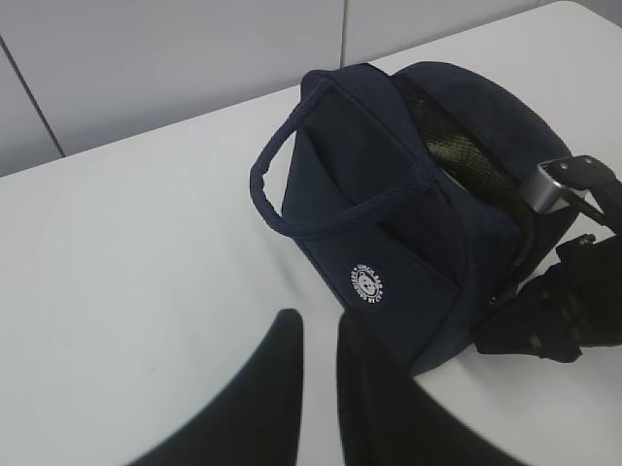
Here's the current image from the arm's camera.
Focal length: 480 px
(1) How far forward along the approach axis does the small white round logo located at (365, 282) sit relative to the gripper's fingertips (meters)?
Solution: 0.222 m
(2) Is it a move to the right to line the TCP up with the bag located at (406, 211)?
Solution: yes
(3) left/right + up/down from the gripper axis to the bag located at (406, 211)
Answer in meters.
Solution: 0.056 m to the right, then 0.031 m down
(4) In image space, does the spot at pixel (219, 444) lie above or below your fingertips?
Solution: below
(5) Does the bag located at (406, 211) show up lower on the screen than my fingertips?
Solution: no
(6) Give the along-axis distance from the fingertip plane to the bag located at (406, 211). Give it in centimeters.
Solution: 18.1 cm
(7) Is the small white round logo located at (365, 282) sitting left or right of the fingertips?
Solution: right
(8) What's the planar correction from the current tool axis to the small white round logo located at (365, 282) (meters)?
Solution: 0.038 m to the right, then 0.105 m down
